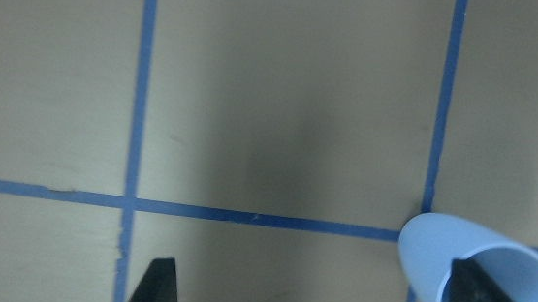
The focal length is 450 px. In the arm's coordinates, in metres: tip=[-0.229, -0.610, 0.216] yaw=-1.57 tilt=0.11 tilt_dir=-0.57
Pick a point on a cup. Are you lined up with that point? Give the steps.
Cup: pixel (434, 237)
Where the gripper would land: (276, 173)
Error right in the image ≈ 0.112 m
Error up in the image ≈ -0.042 m
Image right, in the arm's axes = (cos(yaw), sin(yaw)) = (cos(-1.57), sin(-1.57)) = (0.001, -1.000)
Image up, in the arm's axes = (-sin(yaw), cos(yaw)) = (1.000, 0.001)
Move = error right * image right + error up * image up = 0.112 * (0.001, -1.000) + (-0.042) * (1.000, 0.001) = (-0.042, -0.112) m
New position = tip + move = (-0.229, -0.610) + (-0.042, -0.112) = (-0.271, -0.722) m
Length of the move = sqrt((-0.042)^2 + (-0.112)^2) = 0.120 m
Lined up (within 0.02 m)? 0.120 >= 0.02, so no
